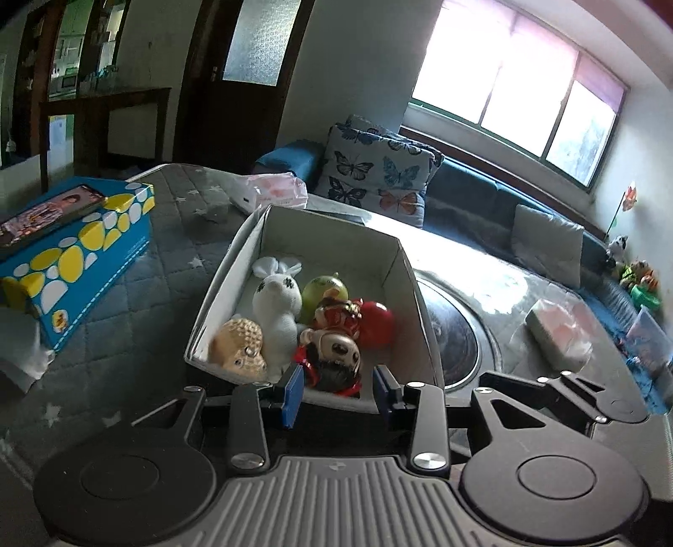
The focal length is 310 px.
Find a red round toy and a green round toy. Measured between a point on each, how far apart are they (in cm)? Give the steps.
Red round toy: at (376, 322), depth ≈ 30.8 cm
Green round toy: at (324, 288), depth ≈ 32.2 cm
Gap across the image ≈ 6.2 cm
Depth gap = 32.2 - 30.8 = 1.4 cm
Straight-line distance = sqrt(gap across the image^2 + depth gap^2) = sqrt(6.2^2 + 1.4^2) = 6.4 cm
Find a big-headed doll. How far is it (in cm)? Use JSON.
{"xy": [336, 358], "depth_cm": 25.2}
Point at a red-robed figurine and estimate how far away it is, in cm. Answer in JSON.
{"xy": [338, 316], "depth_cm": 27.7}
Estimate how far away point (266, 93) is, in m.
1.877
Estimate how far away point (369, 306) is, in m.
0.316
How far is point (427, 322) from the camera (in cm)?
29.5
